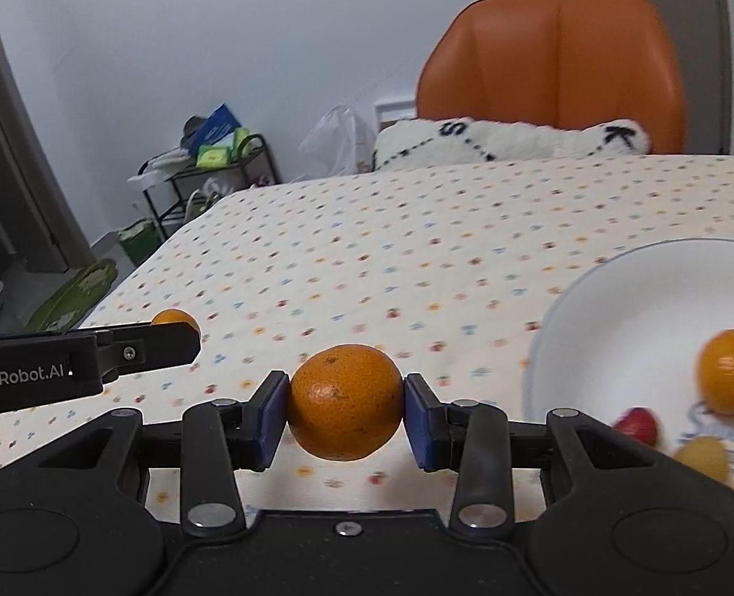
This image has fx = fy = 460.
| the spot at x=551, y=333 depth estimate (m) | 0.194 |
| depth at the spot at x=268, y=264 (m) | 0.387 |
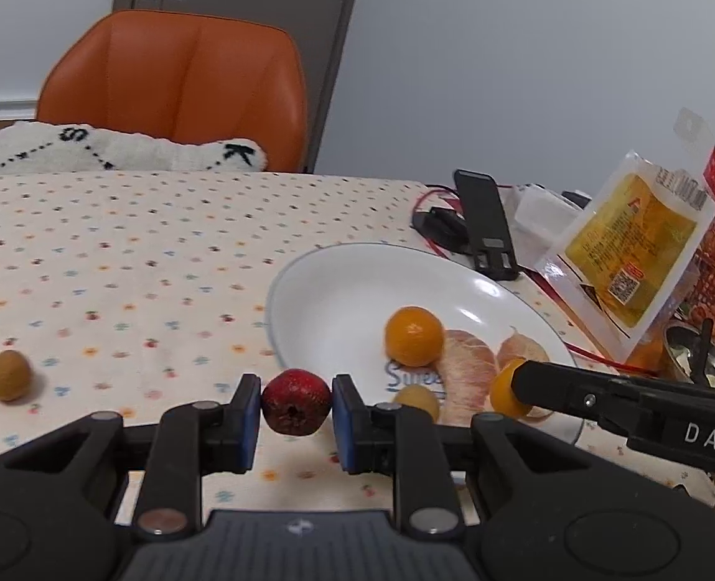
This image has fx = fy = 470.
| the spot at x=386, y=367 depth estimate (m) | 0.287 |
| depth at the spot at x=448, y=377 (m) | 0.279 |
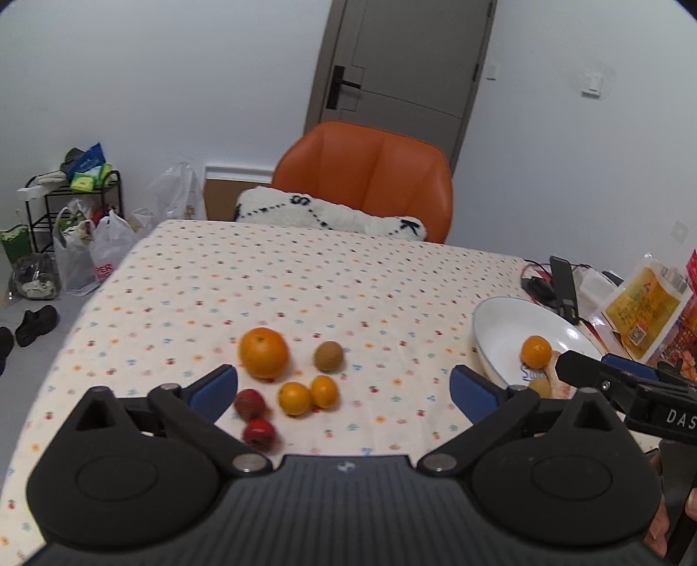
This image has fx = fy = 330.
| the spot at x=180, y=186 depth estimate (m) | 1.305 |
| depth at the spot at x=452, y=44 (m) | 1.300 |
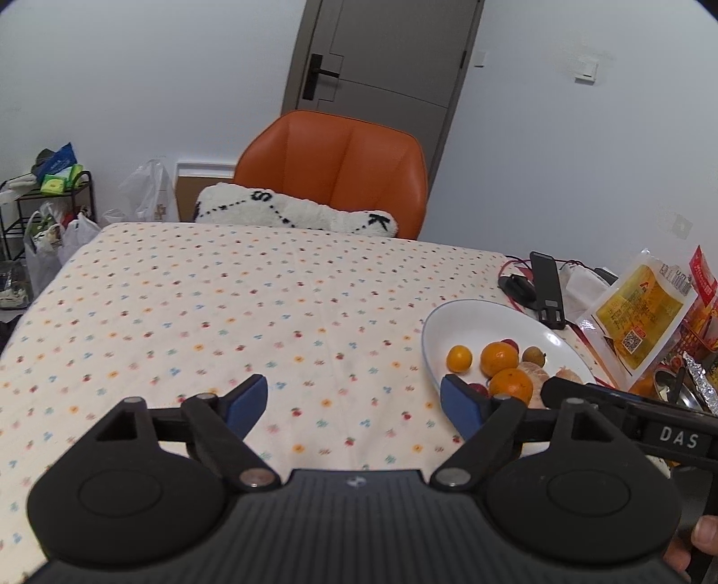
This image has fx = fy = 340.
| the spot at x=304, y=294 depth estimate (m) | 0.364 |
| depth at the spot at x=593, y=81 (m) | 0.722 |
